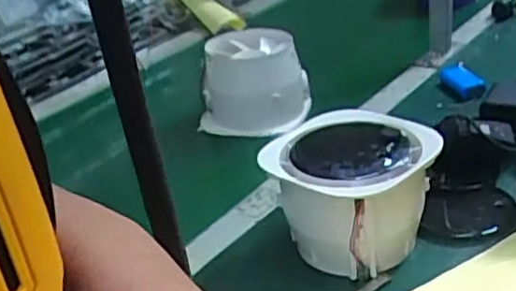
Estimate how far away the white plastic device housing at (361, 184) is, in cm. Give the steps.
Edges: (257, 155), (439, 155)
Physical size ≈ 16.4 cm
Size in pixels = 439 - 257 = 182 px
Focal length ≈ 660 px
Depth = focal length * physical size / size in pixels = 660 * 16.4 / 182 = 59.5 cm
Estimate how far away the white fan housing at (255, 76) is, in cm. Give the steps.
Edges: (202, 83), (309, 83)
Physical size ≈ 14.1 cm
Size in pixels = 309 - 202 = 107 px
Depth = focal length * physical size / size in pixels = 660 * 14.1 / 107 = 87.0 cm
